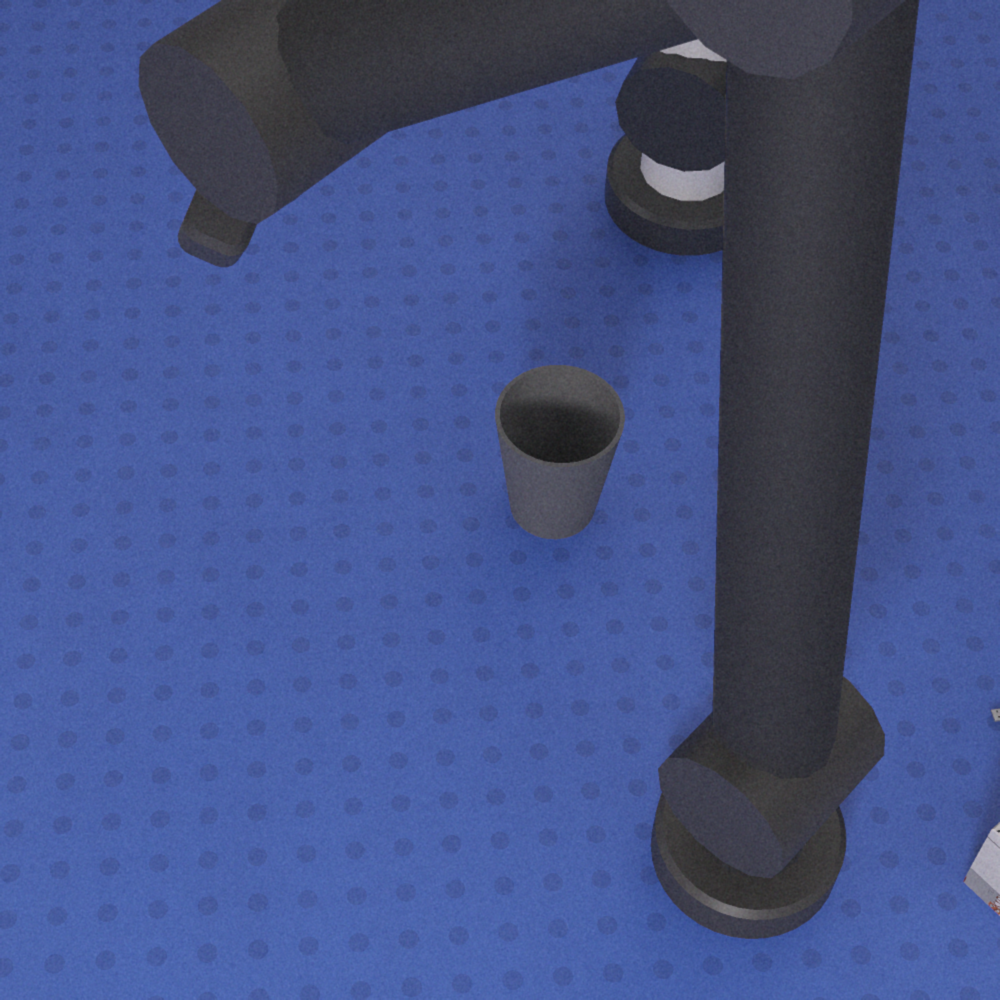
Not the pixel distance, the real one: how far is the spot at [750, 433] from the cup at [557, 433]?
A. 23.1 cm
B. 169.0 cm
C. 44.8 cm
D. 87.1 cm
C
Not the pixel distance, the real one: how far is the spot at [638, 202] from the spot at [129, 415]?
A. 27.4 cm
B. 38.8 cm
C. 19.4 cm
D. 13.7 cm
B
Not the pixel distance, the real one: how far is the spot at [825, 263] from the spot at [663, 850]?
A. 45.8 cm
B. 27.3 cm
A
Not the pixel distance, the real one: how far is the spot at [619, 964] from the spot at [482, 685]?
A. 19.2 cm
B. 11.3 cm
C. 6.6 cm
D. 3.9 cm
A
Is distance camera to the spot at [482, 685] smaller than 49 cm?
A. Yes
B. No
B
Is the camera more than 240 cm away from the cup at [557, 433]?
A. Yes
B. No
B
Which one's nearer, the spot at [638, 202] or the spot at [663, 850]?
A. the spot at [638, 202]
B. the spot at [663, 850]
B
